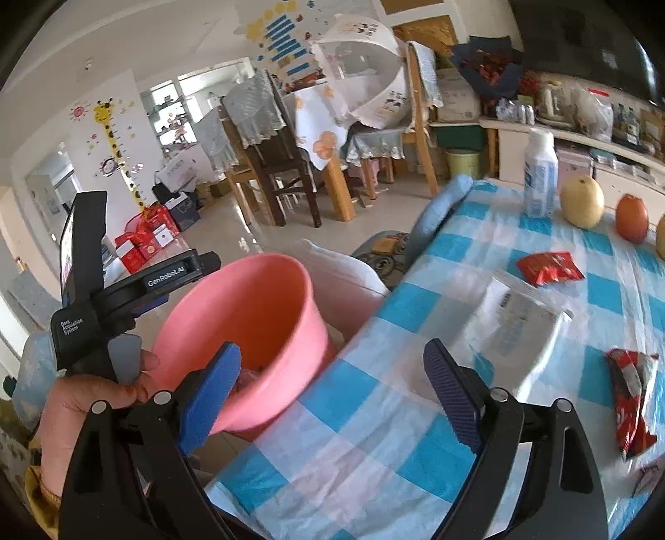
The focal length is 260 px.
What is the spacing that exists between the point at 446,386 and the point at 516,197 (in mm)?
424

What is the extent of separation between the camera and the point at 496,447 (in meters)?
0.046

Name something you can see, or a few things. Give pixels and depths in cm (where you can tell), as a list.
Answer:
- blue checked tablecloth (415, 416): 16.5 cm
- orange (631, 218)
- blue cushion (440, 212): 36.4 cm
- pear (581, 202)
- white cushion (344, 283): 31.1 cm
- white flat packet (515, 320): 17.6 cm

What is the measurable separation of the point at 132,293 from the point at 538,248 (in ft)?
1.343

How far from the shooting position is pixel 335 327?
0.360 metres

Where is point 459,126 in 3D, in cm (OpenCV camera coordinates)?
(68.5, -81.4, 110.9)

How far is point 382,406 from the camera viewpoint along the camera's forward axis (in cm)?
17.9

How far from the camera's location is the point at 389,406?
17.7 cm

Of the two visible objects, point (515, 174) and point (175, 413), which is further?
point (515, 174)

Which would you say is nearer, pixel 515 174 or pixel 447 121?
pixel 515 174

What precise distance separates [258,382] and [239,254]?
5.024ft

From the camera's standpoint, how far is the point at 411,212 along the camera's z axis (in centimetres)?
130.5

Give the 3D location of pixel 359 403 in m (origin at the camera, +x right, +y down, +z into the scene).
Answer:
(0.020, 0.103, 0.187)

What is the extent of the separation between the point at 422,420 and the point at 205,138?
1.804m

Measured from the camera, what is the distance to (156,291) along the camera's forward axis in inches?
5.26

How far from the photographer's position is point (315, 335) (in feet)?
0.751

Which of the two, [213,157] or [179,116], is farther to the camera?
[179,116]

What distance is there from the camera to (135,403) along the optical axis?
12.2cm
